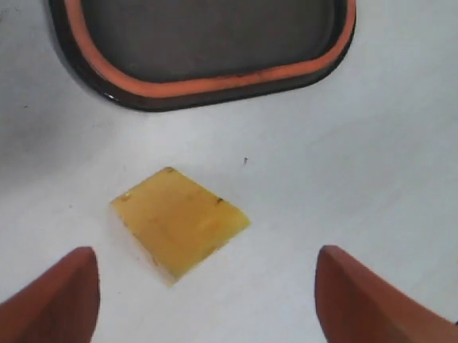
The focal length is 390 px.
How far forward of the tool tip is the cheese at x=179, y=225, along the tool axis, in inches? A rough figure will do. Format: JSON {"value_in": 1}
